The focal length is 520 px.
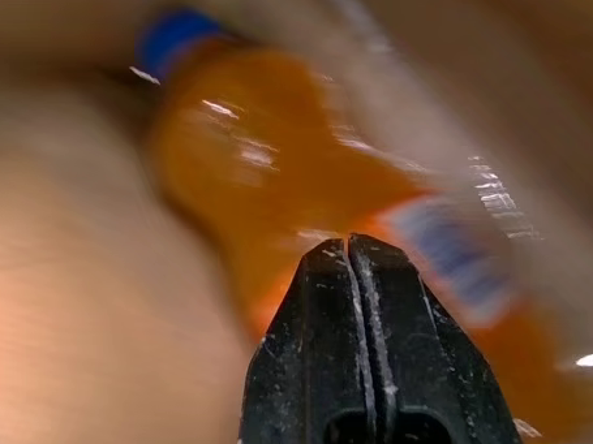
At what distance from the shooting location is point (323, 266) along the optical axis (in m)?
0.078

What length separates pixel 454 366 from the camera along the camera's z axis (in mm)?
64

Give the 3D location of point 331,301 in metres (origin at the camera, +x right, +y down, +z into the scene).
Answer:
(0.005, 0.011, 0.071)

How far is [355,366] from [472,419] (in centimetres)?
1.5

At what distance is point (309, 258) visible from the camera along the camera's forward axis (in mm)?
79

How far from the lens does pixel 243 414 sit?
0.202ft

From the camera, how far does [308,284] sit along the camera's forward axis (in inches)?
2.91

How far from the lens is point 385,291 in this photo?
0.073 meters

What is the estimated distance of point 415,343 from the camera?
65mm

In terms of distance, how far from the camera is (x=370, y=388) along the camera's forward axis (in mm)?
62

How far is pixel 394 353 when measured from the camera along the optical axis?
0.210 ft

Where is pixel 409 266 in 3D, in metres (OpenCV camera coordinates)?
(0.017, 0.007, 0.079)

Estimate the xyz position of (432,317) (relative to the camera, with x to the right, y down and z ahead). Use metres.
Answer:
(0.018, 0.013, 0.070)

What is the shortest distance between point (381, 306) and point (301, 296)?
11 mm
